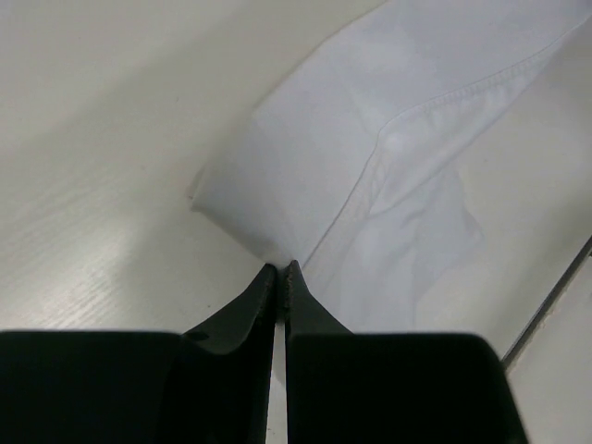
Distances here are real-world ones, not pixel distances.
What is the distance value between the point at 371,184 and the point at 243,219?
129 millimetres

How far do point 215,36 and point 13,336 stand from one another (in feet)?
1.074

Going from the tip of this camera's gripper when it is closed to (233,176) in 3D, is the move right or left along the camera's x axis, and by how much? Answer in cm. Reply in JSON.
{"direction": "left", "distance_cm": 4.7}

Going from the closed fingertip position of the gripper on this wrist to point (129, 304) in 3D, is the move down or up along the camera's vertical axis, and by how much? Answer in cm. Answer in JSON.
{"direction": "down", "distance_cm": 4.5}

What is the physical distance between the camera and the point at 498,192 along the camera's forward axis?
0.427 meters

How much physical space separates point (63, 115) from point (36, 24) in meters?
0.067

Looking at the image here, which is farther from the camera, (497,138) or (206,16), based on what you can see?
(497,138)

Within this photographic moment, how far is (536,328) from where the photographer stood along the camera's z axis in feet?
1.456

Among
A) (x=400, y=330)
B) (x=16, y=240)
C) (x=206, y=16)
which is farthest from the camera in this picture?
(x=400, y=330)

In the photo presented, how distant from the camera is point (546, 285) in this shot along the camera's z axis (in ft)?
1.496

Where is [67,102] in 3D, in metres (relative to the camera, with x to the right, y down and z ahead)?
(-0.172, -0.092, 0.270)

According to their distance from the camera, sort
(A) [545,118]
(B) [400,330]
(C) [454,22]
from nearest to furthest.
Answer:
(B) [400,330]
(C) [454,22]
(A) [545,118]

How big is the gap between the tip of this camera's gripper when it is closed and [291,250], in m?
0.177

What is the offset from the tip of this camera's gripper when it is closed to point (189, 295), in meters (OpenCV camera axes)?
(-0.082, 0.041, 0.149)

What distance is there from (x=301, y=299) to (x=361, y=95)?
301mm

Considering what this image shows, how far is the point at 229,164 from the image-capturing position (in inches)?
12.21

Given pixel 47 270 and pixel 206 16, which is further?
pixel 206 16

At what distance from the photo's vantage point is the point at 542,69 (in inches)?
17.89

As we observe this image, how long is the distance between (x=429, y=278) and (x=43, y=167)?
365 millimetres

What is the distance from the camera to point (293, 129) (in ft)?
1.079

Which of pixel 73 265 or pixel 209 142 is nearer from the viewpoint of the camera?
pixel 73 265

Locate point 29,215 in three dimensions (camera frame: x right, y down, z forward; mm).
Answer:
(-193, -8, 260)

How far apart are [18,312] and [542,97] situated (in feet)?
1.953

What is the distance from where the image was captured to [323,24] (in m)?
0.346

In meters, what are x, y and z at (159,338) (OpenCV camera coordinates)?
(-0.013, 0.011, 0.034)

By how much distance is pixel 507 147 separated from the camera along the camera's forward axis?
434 mm

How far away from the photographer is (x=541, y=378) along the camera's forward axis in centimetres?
44.4
